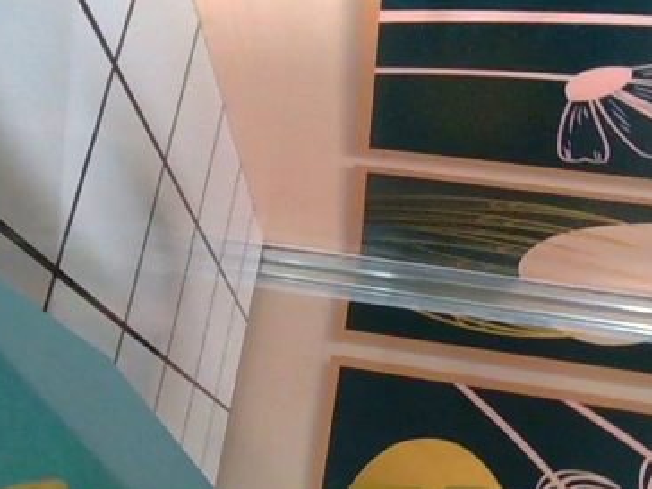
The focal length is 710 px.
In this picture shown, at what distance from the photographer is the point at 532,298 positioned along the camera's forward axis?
2.673 feet

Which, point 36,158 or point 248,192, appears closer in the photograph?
point 36,158

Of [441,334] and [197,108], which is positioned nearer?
[197,108]

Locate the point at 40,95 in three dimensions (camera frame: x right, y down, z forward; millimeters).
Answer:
(-105, -55, 251)

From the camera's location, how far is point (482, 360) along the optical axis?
81.5cm

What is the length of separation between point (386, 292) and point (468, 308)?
0.305ft

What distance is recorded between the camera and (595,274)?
769 mm

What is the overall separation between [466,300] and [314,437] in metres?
0.230

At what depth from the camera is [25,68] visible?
238 mm

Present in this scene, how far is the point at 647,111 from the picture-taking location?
47.8cm

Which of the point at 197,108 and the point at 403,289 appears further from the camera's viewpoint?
the point at 403,289

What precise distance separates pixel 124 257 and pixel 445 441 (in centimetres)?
52.6

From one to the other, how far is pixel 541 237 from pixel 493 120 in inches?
8.46

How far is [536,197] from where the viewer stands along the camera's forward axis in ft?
2.022

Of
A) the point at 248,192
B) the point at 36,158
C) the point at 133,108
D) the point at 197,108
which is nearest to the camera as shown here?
the point at 36,158

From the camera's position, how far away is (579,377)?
2.658 ft

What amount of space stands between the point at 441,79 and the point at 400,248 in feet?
1.068

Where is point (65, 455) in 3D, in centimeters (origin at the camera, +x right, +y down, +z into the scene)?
(-3.8, 3.1, 9.8)

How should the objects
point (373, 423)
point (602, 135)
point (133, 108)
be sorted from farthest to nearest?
point (373, 423) > point (602, 135) > point (133, 108)

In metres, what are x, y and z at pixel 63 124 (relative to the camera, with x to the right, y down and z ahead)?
(-0.104, -0.048, 0.272)

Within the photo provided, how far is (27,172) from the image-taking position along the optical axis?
24.9cm

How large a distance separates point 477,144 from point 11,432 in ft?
1.586

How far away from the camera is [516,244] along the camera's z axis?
28.36 inches
